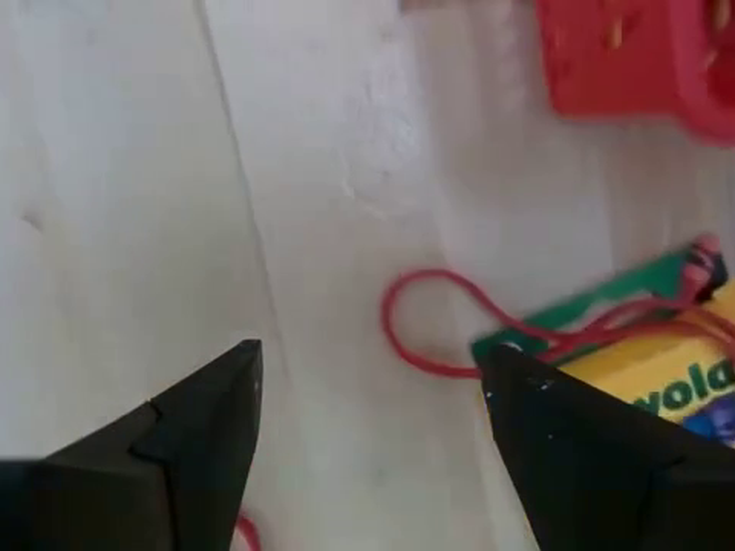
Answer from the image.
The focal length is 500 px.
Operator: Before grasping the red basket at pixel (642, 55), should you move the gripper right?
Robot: Yes.
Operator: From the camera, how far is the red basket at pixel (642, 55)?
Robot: 7.2 centimetres.
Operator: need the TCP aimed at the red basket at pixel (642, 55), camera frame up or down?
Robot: Up.
